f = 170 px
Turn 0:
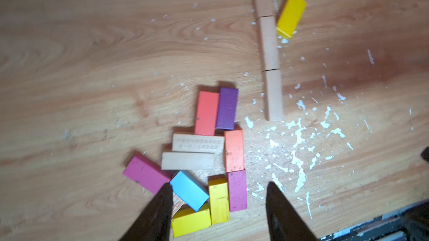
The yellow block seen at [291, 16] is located 26cm from the end effector's fingertips.
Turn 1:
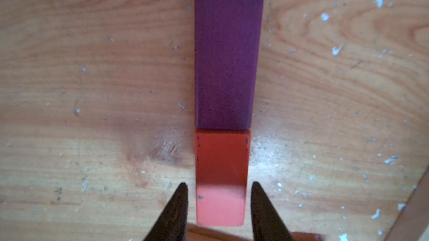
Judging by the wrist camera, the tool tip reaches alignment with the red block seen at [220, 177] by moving up.
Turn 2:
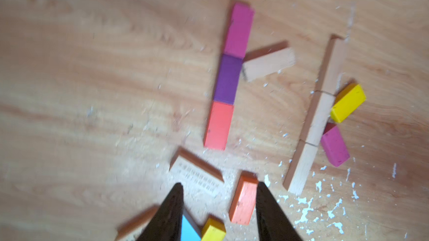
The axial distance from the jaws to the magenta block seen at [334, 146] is 14cm.
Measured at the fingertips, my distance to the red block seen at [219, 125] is 13cm.
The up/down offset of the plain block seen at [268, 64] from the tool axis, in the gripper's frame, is 2cm up.
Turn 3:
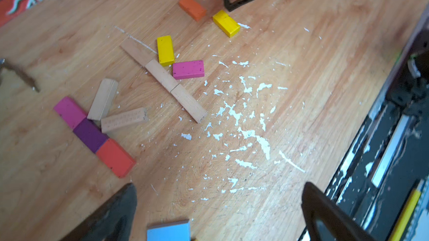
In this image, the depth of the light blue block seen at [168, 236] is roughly 24cm.
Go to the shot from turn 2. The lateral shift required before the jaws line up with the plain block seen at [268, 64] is 7cm to the right.
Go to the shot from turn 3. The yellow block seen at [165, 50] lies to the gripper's left.
